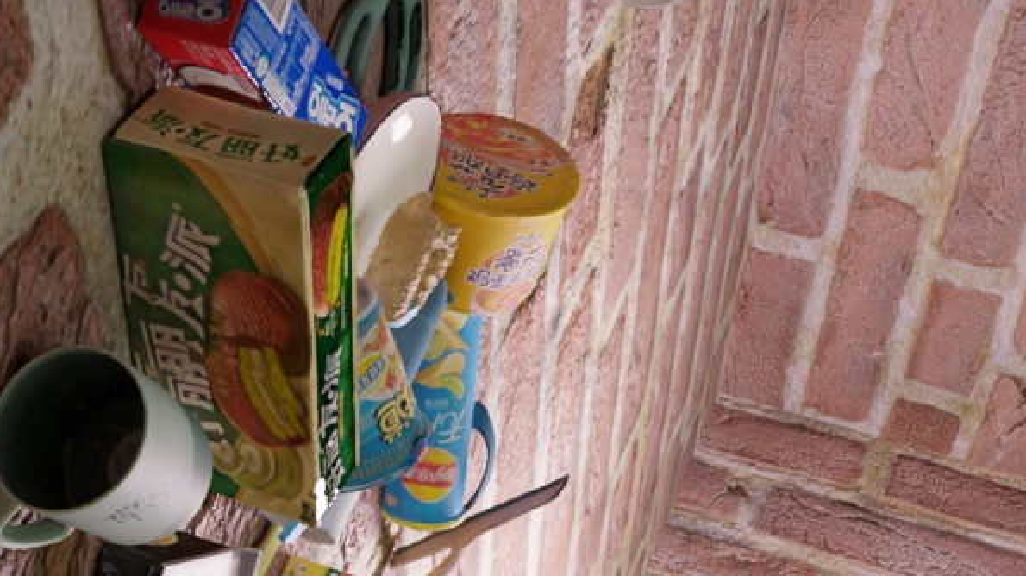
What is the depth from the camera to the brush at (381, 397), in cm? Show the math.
Opposite edges: (427, 195), (319, 543)
True size across the line of sight ≈ 24.6 cm
Size in the image = sqrt((427 - 319)^2 + (543 - 195)^2) = 364 px
Focal length ≈ 1580 px
Distance from the camera = focal length * true size / size in the image = 1580 * 24.6 / 364 = 106.8 cm
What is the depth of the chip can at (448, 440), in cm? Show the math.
Opposite edges: (481, 316), (422, 530)
True size across the line of sight ≈ 18.3 cm
Size in the image = sqrt((481 - 422)^2 + (530 - 316)^2) = 222 px
Distance from the camera = focal length * true size / size in the image = 1580 * 18.3 / 222 = 130.2 cm
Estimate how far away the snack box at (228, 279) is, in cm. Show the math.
Opposite edges: (228, 100), (237, 502)
True size across the line of sight ≈ 21.9 cm
Size in the image = sqrt((237 - 228)^2 + (502 - 100)^2) = 402 px
Distance from the camera = focal length * true size / size in the image = 1580 * 21.9 / 402 = 86.1 cm
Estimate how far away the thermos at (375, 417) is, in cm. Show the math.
Opposite edges: (370, 284), (316, 542)
True size across the line of sight ≈ 19.2 cm
Size in the image = sqrt((370 - 316)^2 + (542 - 284)^2) = 264 px
Distance from the camera = focal length * true size / size in the image = 1580 * 19.2 / 264 = 114.9 cm
